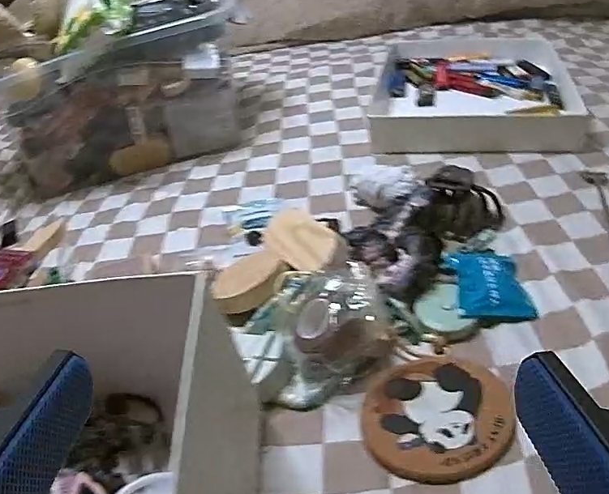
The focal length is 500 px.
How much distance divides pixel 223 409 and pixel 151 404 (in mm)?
108

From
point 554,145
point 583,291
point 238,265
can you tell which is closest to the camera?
point 583,291

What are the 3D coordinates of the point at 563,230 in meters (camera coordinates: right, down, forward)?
(0.238, -0.012, 0.416)

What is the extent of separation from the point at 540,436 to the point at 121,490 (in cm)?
23.6

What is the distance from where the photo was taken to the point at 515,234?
427mm

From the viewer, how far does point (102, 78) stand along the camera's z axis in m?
0.590

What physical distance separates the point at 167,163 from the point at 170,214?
153mm

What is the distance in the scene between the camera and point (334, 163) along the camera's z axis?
0.594 metres

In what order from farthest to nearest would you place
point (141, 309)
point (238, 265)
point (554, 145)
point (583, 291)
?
point (554, 145), point (238, 265), point (583, 291), point (141, 309)

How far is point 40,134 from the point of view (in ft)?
2.045

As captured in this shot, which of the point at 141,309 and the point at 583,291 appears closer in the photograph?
the point at 141,309

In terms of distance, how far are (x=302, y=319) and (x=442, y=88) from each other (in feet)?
1.678

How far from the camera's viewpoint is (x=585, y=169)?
0.489m

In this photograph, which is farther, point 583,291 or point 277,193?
point 277,193

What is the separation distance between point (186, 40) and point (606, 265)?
0.543 m

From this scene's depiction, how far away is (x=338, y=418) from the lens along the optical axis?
0.310 metres

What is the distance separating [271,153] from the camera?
0.643 metres

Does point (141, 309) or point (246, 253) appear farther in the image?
point (246, 253)

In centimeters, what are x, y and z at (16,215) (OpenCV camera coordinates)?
(-41.2, -3.9, 63.1)

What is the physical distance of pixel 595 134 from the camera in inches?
21.33

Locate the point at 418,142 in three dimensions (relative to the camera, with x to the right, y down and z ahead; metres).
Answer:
(0.135, -0.123, 0.572)

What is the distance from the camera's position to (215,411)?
0.222 metres

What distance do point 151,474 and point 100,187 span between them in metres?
0.504
